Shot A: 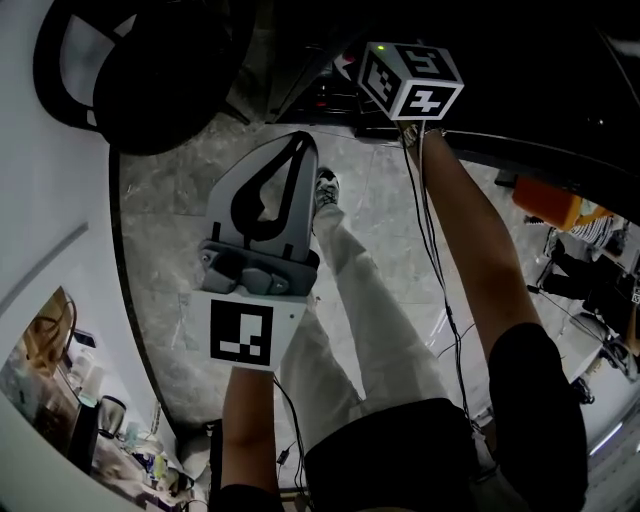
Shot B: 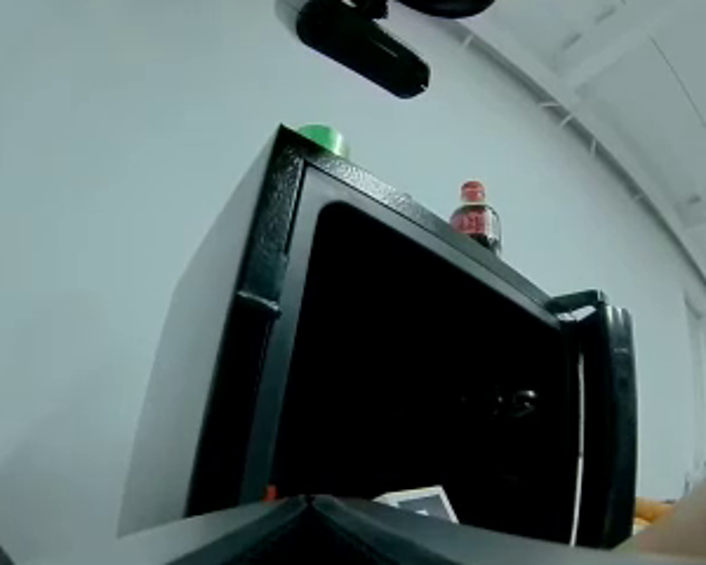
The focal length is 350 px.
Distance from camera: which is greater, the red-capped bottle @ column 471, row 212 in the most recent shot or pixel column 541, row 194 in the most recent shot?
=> pixel column 541, row 194 in the most recent shot
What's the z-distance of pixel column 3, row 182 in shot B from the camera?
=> about 54.3 centimeters
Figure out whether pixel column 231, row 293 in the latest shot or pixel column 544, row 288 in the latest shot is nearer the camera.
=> pixel column 231, row 293 in the latest shot
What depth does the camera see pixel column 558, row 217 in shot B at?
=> about 163.1 centimeters
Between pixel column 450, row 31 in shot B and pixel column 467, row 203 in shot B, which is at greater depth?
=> pixel column 450, row 31 in shot B
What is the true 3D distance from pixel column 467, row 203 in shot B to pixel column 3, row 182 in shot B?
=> about 89.7 centimeters
